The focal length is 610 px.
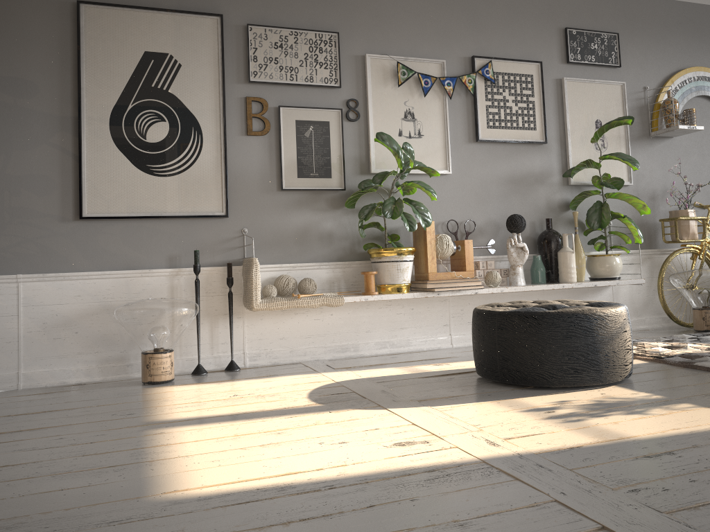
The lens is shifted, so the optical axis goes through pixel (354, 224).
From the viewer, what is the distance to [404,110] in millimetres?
4089

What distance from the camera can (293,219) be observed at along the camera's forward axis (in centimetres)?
380

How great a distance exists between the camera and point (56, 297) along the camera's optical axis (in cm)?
332

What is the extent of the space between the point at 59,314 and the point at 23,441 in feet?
4.15

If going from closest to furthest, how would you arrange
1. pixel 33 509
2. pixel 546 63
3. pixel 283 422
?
1. pixel 33 509
2. pixel 283 422
3. pixel 546 63

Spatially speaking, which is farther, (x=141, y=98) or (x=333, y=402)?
(x=141, y=98)

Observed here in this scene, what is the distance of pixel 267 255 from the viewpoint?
3.73 metres

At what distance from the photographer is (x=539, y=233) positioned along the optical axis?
173 inches

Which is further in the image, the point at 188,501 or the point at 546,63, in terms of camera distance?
the point at 546,63

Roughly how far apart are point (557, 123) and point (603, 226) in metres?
0.86

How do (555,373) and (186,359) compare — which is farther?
(186,359)

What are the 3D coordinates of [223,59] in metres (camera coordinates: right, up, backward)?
(-0.79, 0.99, -3.69)

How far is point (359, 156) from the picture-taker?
398cm

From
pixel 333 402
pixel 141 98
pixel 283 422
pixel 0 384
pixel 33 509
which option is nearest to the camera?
pixel 33 509

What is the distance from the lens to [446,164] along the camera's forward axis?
4162mm

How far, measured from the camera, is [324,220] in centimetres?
386

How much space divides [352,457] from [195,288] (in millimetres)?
1872

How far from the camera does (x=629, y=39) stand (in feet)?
15.8

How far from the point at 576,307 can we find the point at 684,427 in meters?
0.77

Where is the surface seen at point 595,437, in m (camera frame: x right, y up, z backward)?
(0.75, -0.67, -1.92)

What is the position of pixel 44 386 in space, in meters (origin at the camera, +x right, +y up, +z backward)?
(-1.64, -0.86, -3.24)

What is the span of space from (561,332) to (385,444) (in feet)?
3.47

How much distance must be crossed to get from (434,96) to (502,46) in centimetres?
71
